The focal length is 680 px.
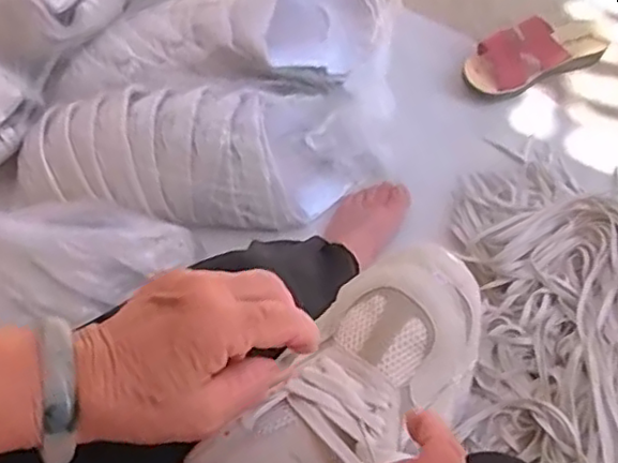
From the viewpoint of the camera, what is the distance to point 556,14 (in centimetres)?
105.9

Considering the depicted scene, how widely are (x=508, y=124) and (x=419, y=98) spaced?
0.429 feet

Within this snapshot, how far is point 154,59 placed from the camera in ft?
2.714

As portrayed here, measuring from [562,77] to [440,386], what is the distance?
2.439 ft

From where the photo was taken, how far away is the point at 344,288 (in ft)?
1.462

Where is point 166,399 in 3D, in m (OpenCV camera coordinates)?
(-0.060, 0.071, 0.285)

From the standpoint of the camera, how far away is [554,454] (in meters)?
0.706

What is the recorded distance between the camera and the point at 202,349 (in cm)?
28.6

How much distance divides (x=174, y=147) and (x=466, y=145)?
41.0 cm

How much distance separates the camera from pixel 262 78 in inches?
31.87

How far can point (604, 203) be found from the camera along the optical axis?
2.683 feet

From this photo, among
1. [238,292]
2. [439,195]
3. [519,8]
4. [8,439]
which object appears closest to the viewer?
[8,439]

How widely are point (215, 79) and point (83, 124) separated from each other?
0.165 m

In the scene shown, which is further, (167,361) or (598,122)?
(598,122)

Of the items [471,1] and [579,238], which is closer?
[579,238]

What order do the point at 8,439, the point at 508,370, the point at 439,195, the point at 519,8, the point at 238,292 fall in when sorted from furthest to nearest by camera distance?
the point at 519,8
the point at 439,195
the point at 508,370
the point at 238,292
the point at 8,439

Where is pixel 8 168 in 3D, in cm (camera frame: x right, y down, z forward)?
(-38.7, -8.0, 86.6)

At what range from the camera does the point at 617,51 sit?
1022 mm

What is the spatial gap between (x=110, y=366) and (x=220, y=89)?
56.4cm

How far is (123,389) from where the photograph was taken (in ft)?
0.925

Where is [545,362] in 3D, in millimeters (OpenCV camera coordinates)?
(265, 147, 760)

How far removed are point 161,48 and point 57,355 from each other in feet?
2.038

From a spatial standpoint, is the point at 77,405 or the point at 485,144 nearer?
the point at 77,405
